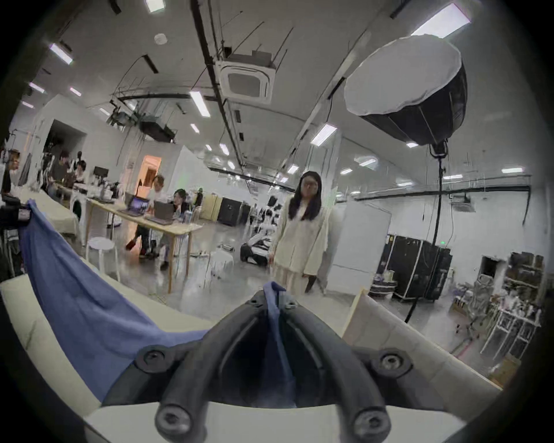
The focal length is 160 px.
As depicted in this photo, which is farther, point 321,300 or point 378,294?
point 378,294

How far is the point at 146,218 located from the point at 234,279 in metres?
1.60

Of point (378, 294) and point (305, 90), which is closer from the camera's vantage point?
point (378, 294)

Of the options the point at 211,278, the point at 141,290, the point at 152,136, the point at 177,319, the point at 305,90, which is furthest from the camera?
the point at 152,136

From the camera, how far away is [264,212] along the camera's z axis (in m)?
3.47

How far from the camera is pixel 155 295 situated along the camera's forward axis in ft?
4.37

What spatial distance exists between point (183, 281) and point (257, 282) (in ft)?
3.96

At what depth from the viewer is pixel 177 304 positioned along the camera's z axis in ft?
4.51

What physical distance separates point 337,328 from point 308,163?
17.153ft

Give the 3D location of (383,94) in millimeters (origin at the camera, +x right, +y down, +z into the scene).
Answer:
(489, -584, 493)

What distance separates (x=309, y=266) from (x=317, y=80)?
435.1 cm

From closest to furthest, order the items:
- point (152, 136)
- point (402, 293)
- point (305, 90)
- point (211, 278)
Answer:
point (211, 278) → point (402, 293) → point (305, 90) → point (152, 136)

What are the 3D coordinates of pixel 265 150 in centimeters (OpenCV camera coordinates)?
(-57.9, -359.5, 776.2)

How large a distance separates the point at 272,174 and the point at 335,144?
139.25 inches

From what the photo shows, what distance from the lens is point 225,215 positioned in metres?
7.48

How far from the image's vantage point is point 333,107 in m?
4.08

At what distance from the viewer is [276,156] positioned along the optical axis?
7833 mm

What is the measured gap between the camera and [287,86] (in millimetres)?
3597

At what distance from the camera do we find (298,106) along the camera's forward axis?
4522mm

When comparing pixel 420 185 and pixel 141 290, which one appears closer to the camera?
pixel 141 290

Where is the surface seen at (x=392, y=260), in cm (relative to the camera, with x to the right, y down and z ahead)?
(284.9, 96.5, 333.6)

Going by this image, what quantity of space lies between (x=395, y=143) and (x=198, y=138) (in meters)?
8.08

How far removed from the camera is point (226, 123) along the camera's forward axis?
447.3cm
